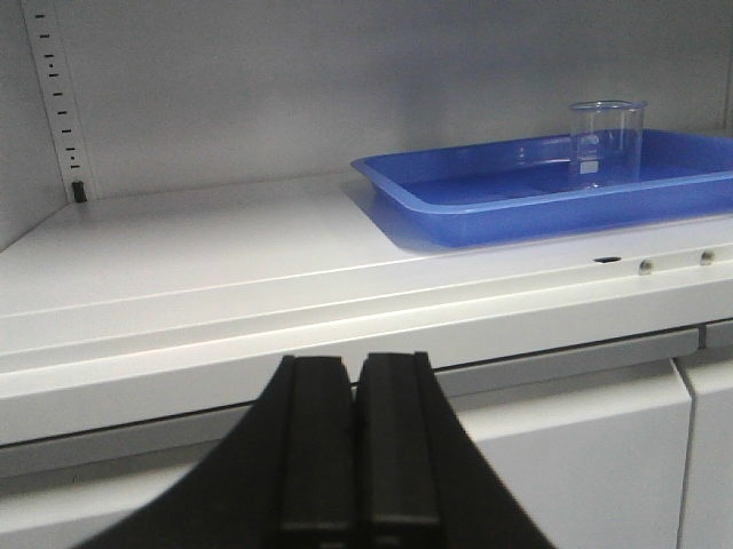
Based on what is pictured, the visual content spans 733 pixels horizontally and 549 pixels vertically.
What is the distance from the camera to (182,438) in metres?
0.279

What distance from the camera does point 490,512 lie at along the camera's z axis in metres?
0.071

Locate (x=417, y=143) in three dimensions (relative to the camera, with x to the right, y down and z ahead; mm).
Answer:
(81, -134, 722)

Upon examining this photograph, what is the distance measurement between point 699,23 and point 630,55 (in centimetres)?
10.6

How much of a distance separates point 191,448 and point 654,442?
0.264m

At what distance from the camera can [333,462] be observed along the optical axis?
81 mm

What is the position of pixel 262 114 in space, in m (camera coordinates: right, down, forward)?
(-0.109, -0.160, 0.677)

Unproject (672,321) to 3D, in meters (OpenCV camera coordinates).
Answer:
(0.176, 0.041, 0.315)

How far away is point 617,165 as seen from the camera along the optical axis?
0.465 meters

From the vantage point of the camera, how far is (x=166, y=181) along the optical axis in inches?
26.60

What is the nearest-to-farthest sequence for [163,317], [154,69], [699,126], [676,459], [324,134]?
[163,317] < [676,459] < [154,69] < [324,134] < [699,126]

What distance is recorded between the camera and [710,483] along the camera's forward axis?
355 mm

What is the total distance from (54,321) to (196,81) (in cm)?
40.8

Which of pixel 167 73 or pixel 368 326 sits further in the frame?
pixel 167 73

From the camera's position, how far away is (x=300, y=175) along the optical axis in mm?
708

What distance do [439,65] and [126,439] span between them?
0.574 m

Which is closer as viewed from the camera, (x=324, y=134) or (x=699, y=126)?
(x=324, y=134)

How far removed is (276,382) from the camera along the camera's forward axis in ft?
0.331

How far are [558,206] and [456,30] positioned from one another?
1.329 feet

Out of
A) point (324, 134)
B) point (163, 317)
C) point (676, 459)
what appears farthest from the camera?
point (324, 134)

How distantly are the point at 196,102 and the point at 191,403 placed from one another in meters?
0.467

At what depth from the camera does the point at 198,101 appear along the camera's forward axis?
0.659m
